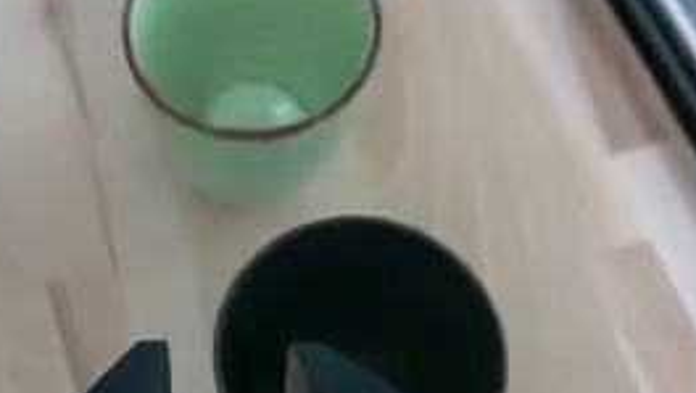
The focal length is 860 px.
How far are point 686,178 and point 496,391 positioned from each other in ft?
1.267

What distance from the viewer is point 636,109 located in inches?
23.27

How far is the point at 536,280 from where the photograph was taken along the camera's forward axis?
1.774 ft

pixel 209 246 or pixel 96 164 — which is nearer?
pixel 209 246

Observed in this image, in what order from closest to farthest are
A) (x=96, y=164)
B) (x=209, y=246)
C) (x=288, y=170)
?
(x=288, y=170) → (x=209, y=246) → (x=96, y=164)

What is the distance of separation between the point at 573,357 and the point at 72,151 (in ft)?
1.078

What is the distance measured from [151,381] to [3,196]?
479mm

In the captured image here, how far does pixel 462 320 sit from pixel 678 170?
14.70 inches

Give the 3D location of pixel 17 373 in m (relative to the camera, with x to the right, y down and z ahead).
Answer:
(-0.197, 0.106, 0.484)

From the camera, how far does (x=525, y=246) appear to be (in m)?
0.547

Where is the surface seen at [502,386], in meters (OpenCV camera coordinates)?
(0.039, 0.049, 0.233)

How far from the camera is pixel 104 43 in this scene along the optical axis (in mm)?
570

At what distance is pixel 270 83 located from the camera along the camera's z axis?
1.218 feet

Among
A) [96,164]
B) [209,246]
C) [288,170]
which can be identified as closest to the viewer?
[288,170]

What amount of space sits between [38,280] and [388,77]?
0.261 m

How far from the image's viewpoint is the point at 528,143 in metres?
0.574

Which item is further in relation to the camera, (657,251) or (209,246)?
(657,251)

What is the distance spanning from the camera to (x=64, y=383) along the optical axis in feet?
1.591

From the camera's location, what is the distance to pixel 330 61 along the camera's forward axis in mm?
332

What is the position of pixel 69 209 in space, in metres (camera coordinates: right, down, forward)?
(-0.176, 0.008, 0.525)

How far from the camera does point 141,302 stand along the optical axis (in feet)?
1.620

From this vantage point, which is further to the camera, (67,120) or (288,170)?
(67,120)

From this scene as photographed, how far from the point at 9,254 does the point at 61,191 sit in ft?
0.173
